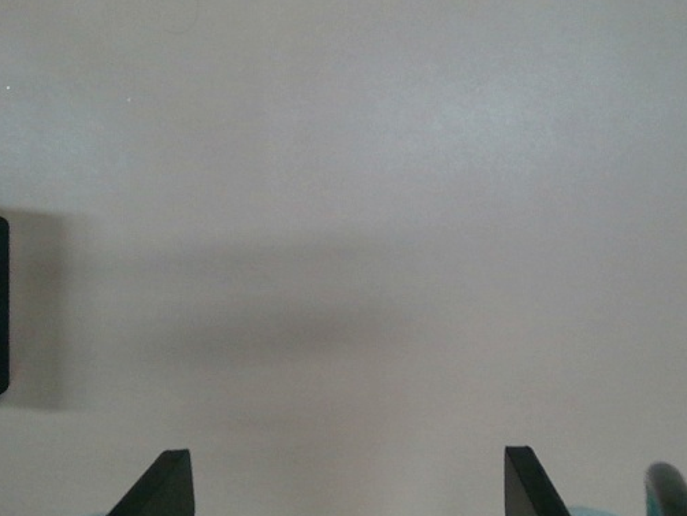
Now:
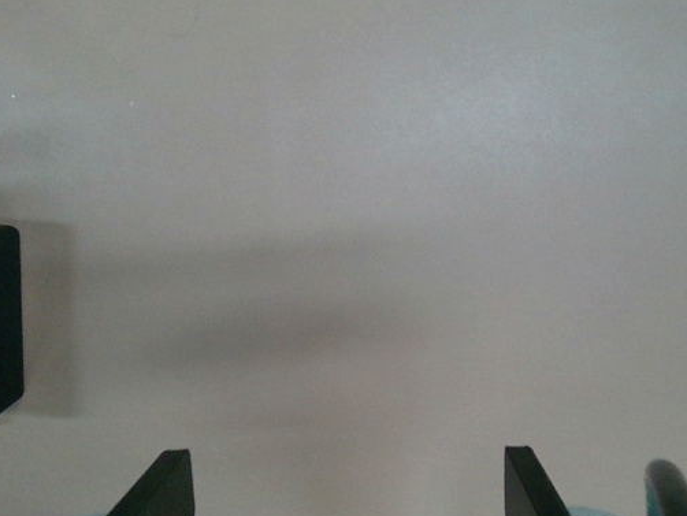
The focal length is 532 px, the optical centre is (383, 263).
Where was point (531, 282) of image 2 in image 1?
[522, 288]
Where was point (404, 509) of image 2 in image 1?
[390, 511]
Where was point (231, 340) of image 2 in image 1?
[222, 338]
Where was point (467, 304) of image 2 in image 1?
[458, 308]
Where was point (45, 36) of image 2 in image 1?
[43, 28]
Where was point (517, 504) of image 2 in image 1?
on the gripper
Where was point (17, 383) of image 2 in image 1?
[2, 376]
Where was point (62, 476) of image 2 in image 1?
[45, 472]
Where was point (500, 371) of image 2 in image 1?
[488, 375]
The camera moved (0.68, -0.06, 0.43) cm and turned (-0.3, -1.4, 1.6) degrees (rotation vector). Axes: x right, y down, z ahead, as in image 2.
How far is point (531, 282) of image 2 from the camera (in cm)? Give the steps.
In image 1: (522, 288)
Lens distortion: small
Corrected for the turn = (522, 288) rotated by (0.3, 1.4, -1.6) degrees = (537, 281)
Disparity in x = 537 - 531 = 6 px, too small to triangulate
Estimated depth ≈ 62.5 cm
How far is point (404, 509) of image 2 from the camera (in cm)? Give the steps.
In image 1: (390, 511)
Lens distortion: small
Corrected for the turn = (390, 511) rotated by (0.3, 1.4, -1.6) degrees = (410, 507)
Disparity in x = 410 - 404 = 6 px, too small to triangulate
Estimated depth ≈ 68.4 cm
